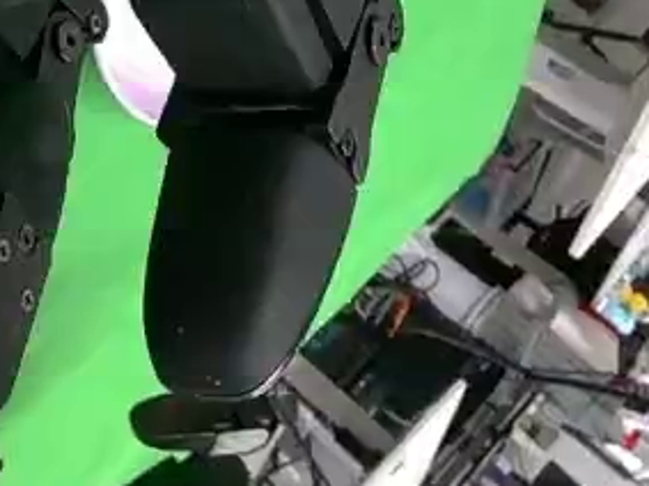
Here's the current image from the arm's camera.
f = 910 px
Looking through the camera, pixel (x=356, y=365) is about 2.37 m away.
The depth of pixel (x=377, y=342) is 2.37 m.
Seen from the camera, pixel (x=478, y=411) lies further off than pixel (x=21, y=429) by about 1.98 m.
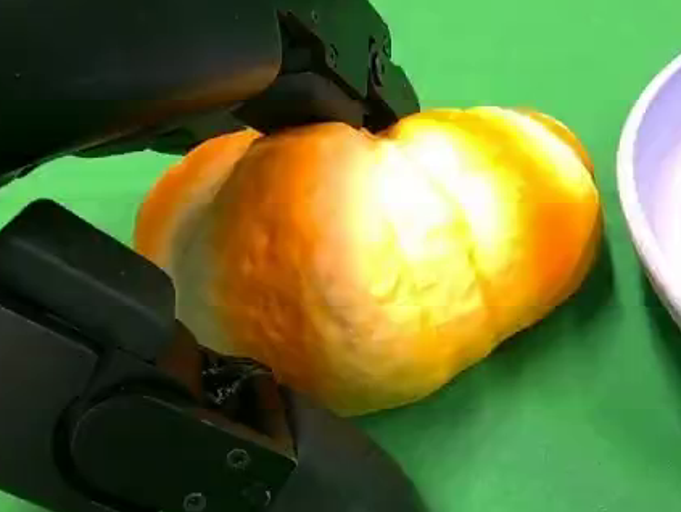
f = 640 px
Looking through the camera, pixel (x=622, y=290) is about 0.14 m away.
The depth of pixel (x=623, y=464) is 0.11 m.
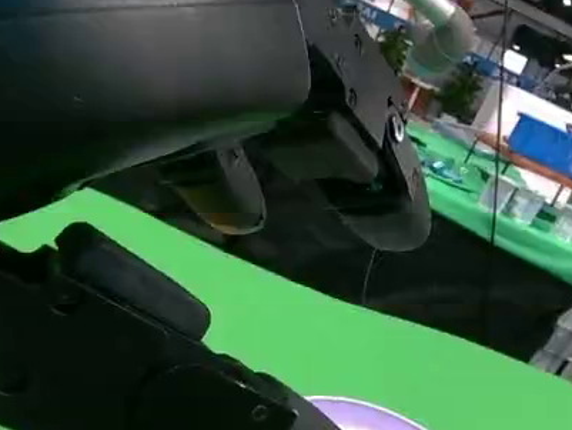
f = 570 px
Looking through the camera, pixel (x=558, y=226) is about 0.92 m away.
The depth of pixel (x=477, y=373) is 0.55 m.
